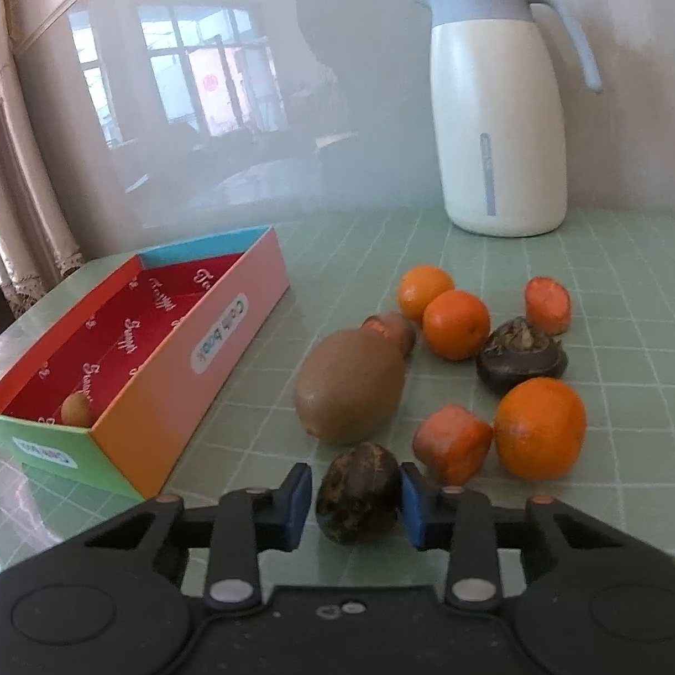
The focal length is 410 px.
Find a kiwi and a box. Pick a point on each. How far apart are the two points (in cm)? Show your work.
Kiwi: pixel (350, 382), depth ≈ 18.0 cm
Box: pixel (153, 355), depth ≈ 19.1 cm
Difference across the image ≈ 10.1 cm
Depth difference = 19.1 − 18.0 = 1.1 cm
Total distance = √(difference across the image² + depth difference²) = √(10.1² + 1.1²) = 10.2 cm
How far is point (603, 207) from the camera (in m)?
0.39
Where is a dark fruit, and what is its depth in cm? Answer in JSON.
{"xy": [518, 352], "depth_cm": 18.7}
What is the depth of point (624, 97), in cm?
29.6
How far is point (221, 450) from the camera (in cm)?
21.0
